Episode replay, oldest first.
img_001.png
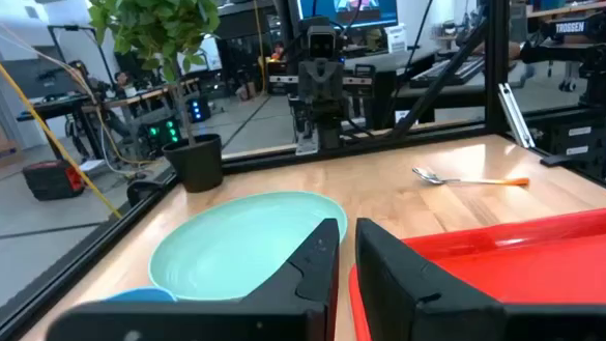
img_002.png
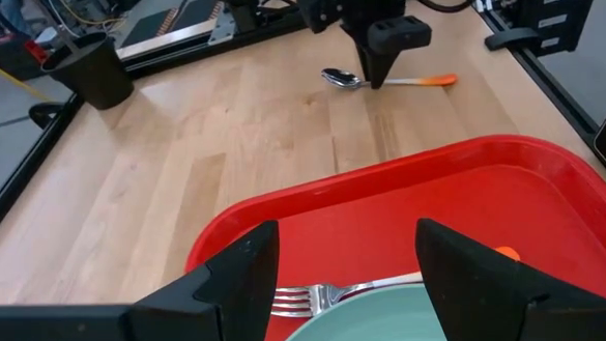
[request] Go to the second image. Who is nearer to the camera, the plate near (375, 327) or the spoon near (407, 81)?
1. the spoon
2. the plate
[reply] 2. the plate
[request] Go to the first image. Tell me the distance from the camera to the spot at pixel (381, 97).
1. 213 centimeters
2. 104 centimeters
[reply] 2. 104 centimeters
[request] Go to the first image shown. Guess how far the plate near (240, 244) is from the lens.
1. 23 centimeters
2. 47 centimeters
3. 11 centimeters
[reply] 2. 47 centimeters
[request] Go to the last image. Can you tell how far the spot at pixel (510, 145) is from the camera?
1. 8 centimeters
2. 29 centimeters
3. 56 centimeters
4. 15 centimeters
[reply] 2. 29 centimeters
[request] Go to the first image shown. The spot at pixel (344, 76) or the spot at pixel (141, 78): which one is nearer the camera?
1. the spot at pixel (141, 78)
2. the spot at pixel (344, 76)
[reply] 2. the spot at pixel (344, 76)
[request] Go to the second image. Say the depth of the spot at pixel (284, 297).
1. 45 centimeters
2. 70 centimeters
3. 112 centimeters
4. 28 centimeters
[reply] 4. 28 centimeters
